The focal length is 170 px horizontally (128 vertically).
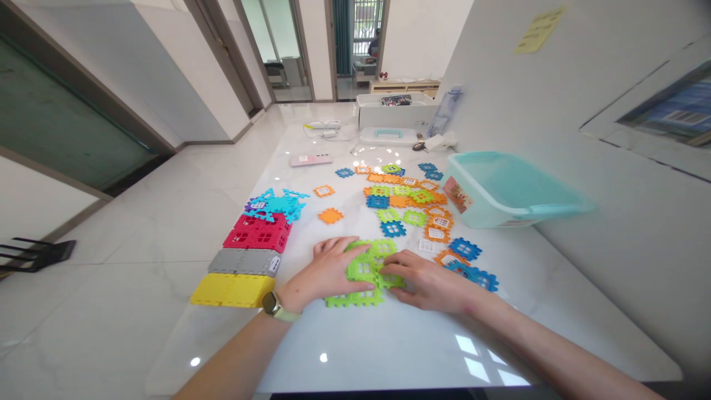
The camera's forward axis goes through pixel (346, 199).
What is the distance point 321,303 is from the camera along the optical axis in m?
0.29

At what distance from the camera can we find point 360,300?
0.957 feet

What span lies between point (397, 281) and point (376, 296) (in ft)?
0.17

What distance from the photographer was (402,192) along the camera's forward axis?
481mm

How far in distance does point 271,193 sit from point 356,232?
0.24 meters

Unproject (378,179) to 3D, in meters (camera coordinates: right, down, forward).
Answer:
(0.100, -0.082, 0.537)

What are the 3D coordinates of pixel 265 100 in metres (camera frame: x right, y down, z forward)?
(-1.503, -2.433, 3.201)

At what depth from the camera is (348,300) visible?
29.2cm

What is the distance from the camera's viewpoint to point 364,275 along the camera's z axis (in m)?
0.32

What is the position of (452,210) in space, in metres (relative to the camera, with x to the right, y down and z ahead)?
(0.267, 0.038, 0.433)

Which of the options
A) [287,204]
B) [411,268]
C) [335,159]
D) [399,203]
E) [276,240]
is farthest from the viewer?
[335,159]

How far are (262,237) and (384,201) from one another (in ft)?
1.00

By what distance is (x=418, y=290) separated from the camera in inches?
10.11

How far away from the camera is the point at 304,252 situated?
365 millimetres

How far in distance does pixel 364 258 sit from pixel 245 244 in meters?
0.23

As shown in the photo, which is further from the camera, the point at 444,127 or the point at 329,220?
the point at 444,127

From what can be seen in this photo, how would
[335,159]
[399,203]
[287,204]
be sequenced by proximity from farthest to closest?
[335,159] → [399,203] → [287,204]

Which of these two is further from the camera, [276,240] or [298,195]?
[298,195]

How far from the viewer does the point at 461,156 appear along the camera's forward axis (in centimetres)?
43.0

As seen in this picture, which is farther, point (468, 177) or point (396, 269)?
point (468, 177)

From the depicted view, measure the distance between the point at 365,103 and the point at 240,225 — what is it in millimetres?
917

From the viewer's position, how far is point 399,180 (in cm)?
53.3

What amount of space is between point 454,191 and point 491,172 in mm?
123
